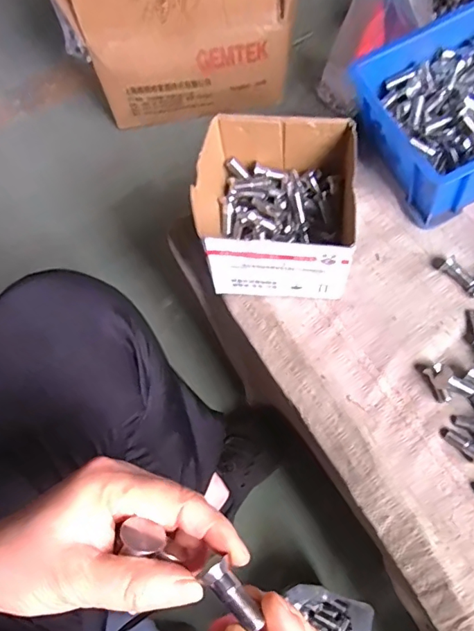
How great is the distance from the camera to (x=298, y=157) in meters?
0.521

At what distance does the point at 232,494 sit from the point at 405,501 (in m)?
0.287

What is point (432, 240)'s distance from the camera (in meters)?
0.503

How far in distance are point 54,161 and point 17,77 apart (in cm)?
30.5

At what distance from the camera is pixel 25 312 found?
1.243 ft

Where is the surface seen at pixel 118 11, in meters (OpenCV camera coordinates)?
(-0.186, -0.482, 0.918)

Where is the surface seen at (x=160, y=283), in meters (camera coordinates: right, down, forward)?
(-0.132, -0.047, 0.894)

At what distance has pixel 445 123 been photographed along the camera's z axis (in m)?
0.524

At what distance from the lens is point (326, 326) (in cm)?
46.9

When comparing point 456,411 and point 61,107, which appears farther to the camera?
point 61,107

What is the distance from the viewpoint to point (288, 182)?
20.31 inches

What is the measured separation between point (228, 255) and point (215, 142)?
12.8 cm

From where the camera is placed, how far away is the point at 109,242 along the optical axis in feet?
3.190

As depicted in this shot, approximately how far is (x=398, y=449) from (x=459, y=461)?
0.053m

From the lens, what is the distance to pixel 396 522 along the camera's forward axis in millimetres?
371

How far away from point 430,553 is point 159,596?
26.1 centimetres

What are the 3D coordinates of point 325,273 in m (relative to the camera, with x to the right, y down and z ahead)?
(0.082, -0.034, 0.445)

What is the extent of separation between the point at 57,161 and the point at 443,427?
98.8cm

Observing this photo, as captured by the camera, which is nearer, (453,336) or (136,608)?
(136,608)

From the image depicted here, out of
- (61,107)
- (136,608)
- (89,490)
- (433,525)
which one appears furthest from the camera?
(61,107)

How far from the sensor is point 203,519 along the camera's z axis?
210 mm

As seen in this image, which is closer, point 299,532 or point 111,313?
point 111,313

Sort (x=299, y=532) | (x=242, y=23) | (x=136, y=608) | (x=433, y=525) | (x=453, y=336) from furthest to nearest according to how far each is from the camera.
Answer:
(x=242, y=23) > (x=299, y=532) > (x=453, y=336) > (x=433, y=525) > (x=136, y=608)
